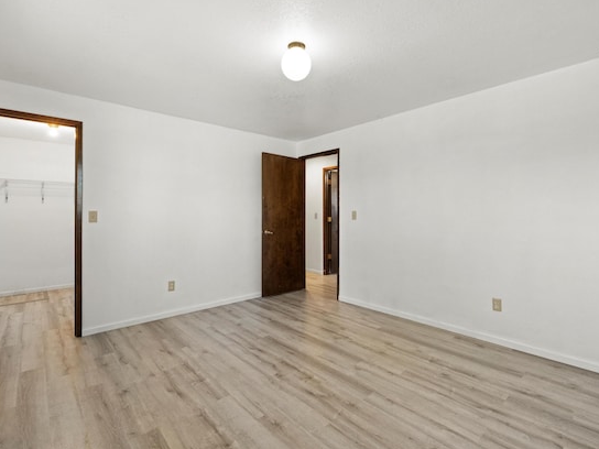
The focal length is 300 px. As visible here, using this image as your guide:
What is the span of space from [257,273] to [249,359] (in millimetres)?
2022

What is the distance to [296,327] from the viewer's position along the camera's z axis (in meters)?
3.26

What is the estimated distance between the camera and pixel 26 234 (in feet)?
15.4

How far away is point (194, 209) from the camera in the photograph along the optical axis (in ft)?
12.6

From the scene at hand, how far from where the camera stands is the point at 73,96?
299 centimetres

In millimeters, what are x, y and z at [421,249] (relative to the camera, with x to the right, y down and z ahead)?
(1379, 282, 3418)

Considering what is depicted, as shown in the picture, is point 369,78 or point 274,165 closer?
point 369,78

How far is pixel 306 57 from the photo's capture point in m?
2.00

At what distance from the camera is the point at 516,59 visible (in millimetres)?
2365

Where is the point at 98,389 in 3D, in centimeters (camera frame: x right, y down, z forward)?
(-142, 116, 211)

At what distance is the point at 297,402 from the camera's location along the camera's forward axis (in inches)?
77.5

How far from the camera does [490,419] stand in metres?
1.81

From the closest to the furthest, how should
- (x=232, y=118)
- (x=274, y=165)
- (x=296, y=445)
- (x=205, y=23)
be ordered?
(x=296, y=445)
(x=205, y=23)
(x=232, y=118)
(x=274, y=165)

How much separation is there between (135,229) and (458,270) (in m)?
3.54

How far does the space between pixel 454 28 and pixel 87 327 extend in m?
4.11

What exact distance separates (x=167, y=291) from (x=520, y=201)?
12.6 feet

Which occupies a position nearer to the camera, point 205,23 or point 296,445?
point 296,445

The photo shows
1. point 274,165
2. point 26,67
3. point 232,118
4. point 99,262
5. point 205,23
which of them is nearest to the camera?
point 205,23

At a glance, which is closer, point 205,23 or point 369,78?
point 205,23

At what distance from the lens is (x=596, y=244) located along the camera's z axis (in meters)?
2.38

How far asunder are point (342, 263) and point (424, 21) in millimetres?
3023

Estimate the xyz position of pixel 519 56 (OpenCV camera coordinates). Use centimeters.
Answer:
(169, -130, 232)

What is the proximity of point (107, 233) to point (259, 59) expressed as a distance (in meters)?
2.41
